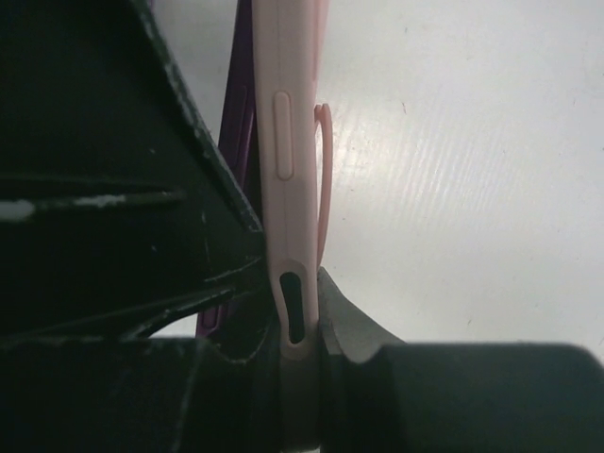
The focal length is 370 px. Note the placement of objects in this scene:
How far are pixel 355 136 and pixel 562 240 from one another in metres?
0.147

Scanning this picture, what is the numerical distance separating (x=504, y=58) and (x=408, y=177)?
0.075 meters

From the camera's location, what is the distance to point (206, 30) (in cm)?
15.9

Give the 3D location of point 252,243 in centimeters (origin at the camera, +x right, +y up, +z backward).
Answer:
(-1.2, -0.3, -8.7)

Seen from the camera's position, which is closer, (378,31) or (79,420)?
(79,420)

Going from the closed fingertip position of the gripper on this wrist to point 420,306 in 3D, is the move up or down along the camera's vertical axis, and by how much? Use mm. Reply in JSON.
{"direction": "down", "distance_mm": 27}

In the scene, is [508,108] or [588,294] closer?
[508,108]

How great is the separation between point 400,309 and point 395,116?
0.111 meters

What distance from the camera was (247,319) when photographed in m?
0.092

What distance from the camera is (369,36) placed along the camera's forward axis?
170 mm

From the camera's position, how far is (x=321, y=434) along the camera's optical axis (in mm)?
98

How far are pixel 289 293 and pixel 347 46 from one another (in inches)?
5.25

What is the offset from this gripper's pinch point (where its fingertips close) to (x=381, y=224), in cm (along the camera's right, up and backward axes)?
(4.4, 2.2, -5.1)

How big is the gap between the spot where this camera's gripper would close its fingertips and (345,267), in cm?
6.1

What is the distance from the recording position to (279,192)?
0.256 ft

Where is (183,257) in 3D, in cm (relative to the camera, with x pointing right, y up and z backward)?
(-2.2, -0.5, -6.9)

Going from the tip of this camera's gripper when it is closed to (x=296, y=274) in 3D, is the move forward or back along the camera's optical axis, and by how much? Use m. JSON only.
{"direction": "back", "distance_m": 0.066}

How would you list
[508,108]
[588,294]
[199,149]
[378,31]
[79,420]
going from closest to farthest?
[79,420], [199,149], [378,31], [508,108], [588,294]

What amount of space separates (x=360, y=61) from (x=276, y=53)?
11.6cm

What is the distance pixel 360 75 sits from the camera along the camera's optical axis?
17.5 cm

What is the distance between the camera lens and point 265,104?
0.074 meters

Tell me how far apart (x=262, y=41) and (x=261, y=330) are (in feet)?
0.201

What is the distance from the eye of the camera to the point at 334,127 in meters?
0.180

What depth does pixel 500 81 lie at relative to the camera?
0.609 ft

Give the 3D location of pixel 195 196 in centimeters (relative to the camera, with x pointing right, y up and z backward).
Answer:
(-2.0, 0.6, -6.7)

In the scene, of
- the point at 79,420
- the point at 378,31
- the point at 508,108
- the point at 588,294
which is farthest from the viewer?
the point at 588,294

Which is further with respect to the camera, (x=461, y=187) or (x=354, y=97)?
(x=461, y=187)
